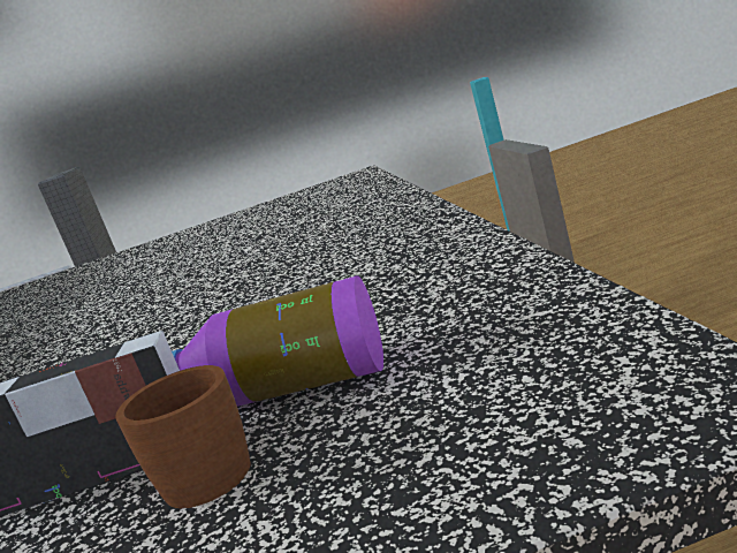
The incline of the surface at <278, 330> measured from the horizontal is 51°.
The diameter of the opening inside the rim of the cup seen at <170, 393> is 5.1 centimetres.
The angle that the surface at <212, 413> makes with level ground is 89°.
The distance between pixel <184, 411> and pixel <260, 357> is 8.7 centimetres.
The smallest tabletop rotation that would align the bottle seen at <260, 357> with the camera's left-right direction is 4°.
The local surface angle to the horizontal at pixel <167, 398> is 89°.
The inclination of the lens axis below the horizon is 17°.
